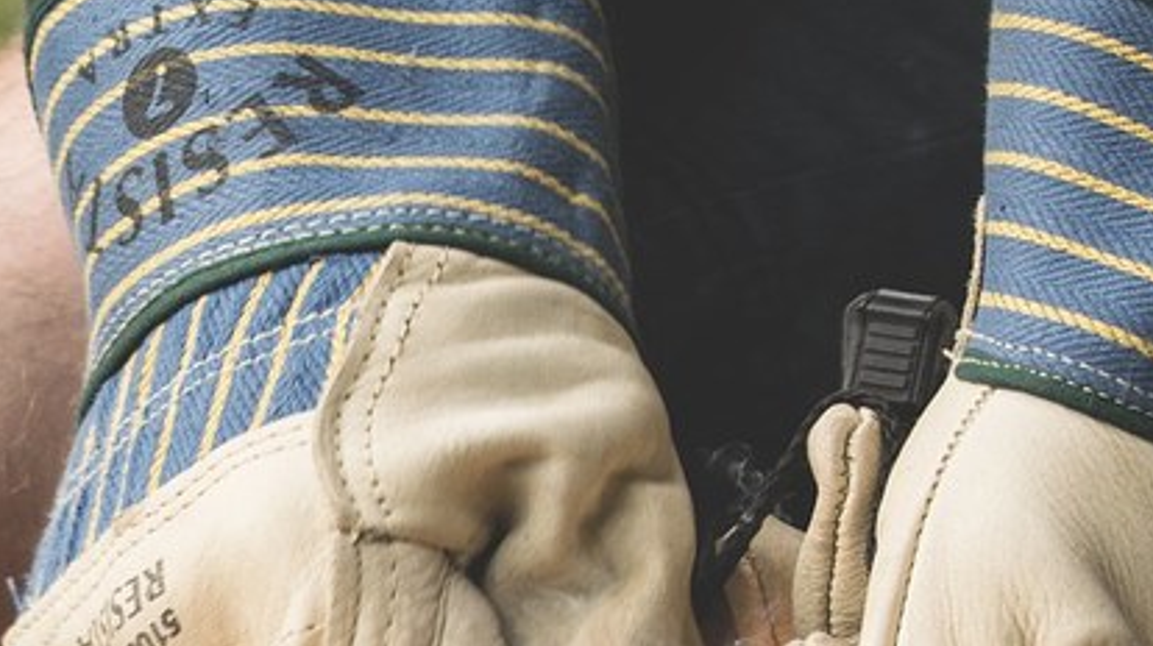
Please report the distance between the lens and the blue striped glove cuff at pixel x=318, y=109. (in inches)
39.1

